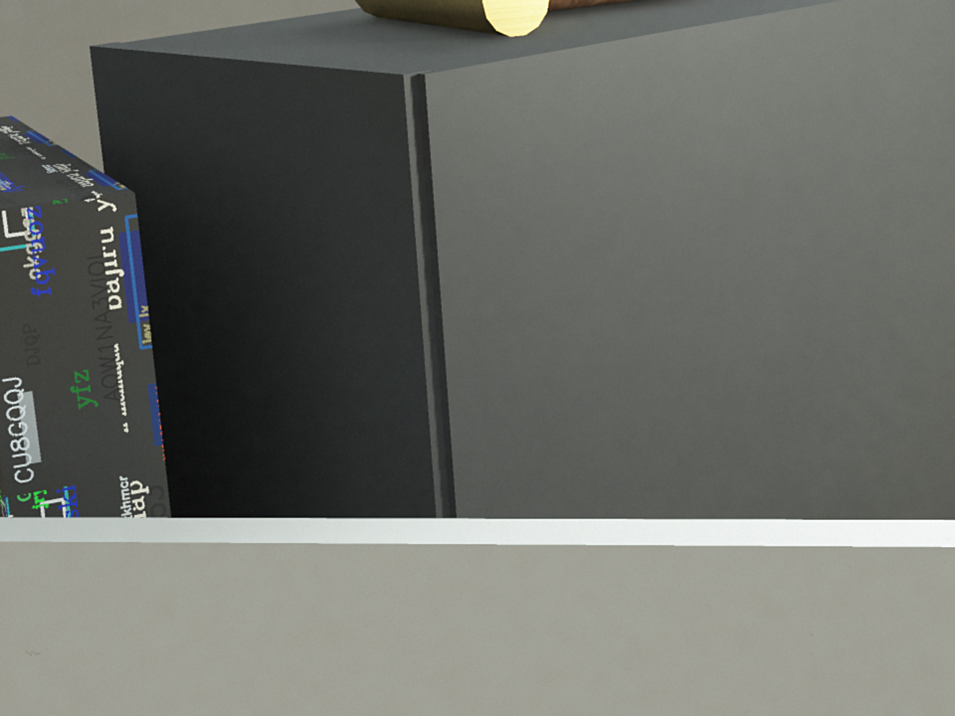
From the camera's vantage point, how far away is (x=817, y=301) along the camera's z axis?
77.9cm

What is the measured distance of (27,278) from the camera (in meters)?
0.63

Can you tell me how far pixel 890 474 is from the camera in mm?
829

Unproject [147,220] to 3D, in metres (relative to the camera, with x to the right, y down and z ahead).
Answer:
(-0.125, -0.052, 0.769)

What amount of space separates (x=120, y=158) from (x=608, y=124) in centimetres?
19.9

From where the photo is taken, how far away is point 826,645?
1.804 ft

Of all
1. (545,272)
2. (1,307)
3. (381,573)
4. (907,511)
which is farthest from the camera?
(907,511)

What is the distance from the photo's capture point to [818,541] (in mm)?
546

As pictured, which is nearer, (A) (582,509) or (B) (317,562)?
(B) (317,562)

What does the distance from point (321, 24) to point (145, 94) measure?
0.09 meters

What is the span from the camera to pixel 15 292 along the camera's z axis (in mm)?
632

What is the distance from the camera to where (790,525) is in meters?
0.56

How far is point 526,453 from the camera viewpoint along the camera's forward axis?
689 millimetres

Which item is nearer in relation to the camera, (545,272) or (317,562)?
(317,562)

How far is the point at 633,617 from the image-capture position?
0.56 metres

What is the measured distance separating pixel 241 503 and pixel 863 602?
292mm

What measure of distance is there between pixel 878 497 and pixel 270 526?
12.95 inches

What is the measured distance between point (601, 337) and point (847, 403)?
144mm

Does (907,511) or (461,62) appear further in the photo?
(907,511)

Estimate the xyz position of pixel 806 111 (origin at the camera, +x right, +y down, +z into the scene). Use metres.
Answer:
(0.123, -0.092, 0.757)

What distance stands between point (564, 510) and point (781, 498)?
117 mm

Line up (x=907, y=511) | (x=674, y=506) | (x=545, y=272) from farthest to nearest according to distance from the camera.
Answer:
(x=907, y=511), (x=674, y=506), (x=545, y=272)

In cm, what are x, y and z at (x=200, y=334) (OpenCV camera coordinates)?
(-10.4, -0.9, 75.8)
